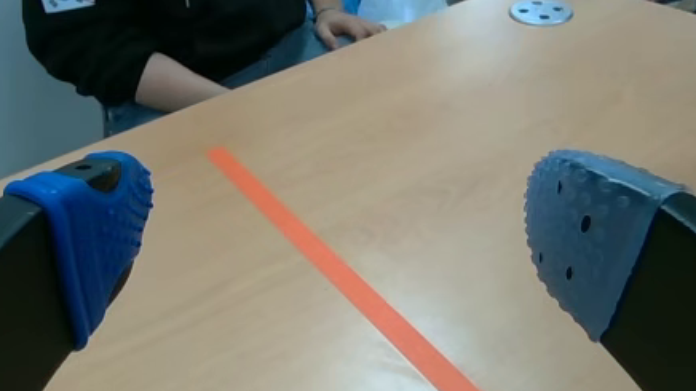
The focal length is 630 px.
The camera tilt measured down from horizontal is 39 degrees.
